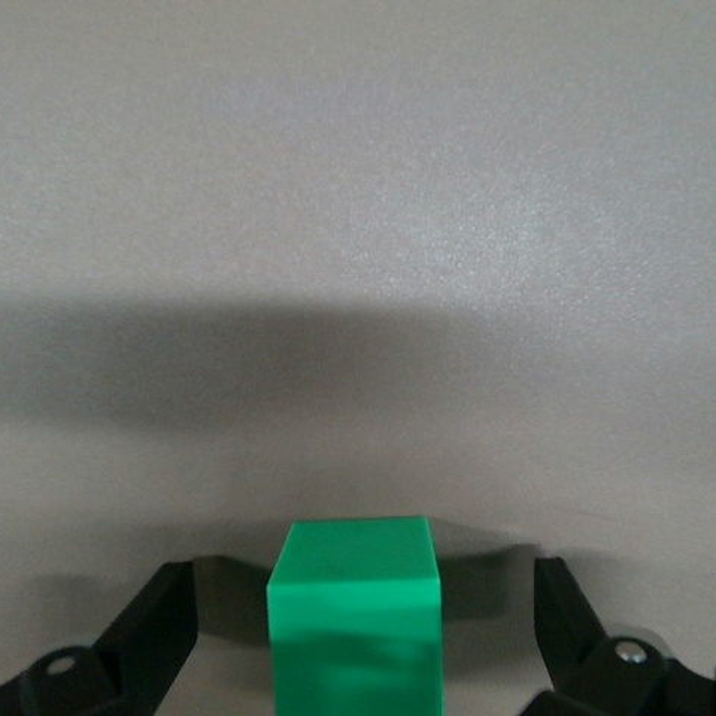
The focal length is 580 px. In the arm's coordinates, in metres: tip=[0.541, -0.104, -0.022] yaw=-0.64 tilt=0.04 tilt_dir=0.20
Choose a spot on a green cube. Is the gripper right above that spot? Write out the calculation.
Green cube: at (355, 619)
Spot straight below the gripper: (365, 570)
Error right in the picture: about 0.000 m
Error up in the picture: about 0.014 m (measured parallel to the ground, though from here the point appears below the landing spot)
Picture right, in the arm's axes = (cos(yaw), sin(yaw)) = (cos(-0.64), sin(-0.64)) = (0.802, -0.597)
Picture up, in the arm's axes = (-sin(yaw), cos(yaw)) = (0.597, 0.802)
Move = error right * picture right + error up * picture up = 0.000 * (0.802, -0.597) + 0.014 * (0.597, 0.802) = (0.008, 0.011) m
Goal = tip + move = (0.541, -0.104) + (0.008, 0.011) = (0.549, -0.093) m
Distance to move = sqrt(0.008^2 + 0.011^2) = 0.014 m
Lined up (within 0.02 m)? 0.014 < 0.02, so yes
